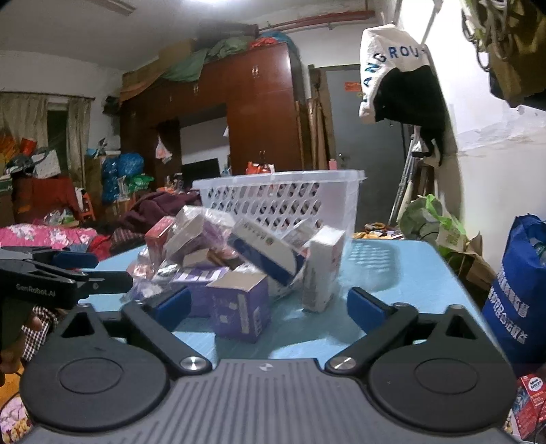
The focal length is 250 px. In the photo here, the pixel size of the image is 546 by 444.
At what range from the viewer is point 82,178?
3.008m

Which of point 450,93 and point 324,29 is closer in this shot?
point 450,93

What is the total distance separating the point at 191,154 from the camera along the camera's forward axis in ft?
11.156

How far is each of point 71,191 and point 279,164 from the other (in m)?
2.768

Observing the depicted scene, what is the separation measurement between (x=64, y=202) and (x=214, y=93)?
2320 mm

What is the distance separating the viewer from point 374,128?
2434mm

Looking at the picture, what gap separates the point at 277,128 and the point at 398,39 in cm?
160.3

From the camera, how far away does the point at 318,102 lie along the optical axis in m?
2.691

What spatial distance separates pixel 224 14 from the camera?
2.395 metres

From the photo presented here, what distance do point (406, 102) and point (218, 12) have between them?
2849 millimetres

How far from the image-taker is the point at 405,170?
1759 mm

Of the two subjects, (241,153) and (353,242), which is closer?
(353,242)

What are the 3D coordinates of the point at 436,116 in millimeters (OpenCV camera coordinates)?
(848, -568, 1007)

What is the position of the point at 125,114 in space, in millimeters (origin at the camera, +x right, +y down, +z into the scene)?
(-2222, -1724, 3148)

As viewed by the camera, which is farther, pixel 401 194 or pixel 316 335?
pixel 401 194

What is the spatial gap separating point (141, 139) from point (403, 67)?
3329 millimetres

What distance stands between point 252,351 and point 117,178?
138.56 inches

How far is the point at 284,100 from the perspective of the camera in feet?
7.804

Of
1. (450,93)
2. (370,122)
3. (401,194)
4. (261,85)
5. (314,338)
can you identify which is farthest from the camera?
(261,85)

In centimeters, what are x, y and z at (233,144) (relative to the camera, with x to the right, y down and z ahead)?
(-40.6, -91.3, 267.5)

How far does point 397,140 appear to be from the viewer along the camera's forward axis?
94.29 inches

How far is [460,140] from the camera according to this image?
87.7 centimetres

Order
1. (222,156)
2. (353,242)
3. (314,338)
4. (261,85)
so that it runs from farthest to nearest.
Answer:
(222,156) > (261,85) > (353,242) > (314,338)
